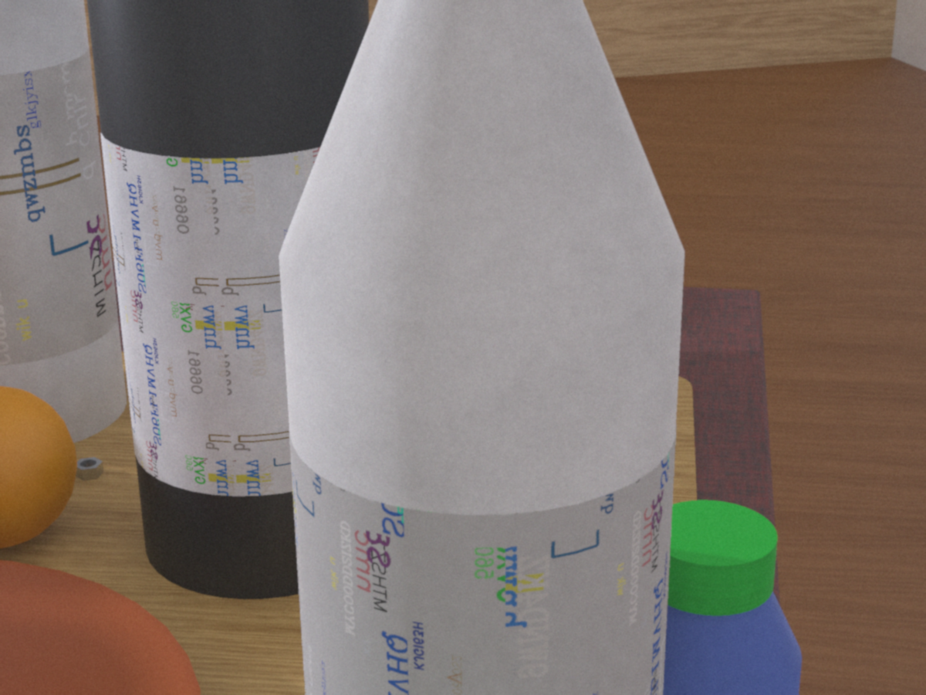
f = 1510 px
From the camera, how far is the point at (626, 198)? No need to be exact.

26 cm

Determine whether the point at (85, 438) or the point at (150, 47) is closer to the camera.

the point at (150, 47)

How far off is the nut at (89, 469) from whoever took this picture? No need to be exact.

59 cm

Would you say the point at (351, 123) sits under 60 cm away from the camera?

yes

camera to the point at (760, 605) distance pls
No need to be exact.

35 cm

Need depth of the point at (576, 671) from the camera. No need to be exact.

28 cm

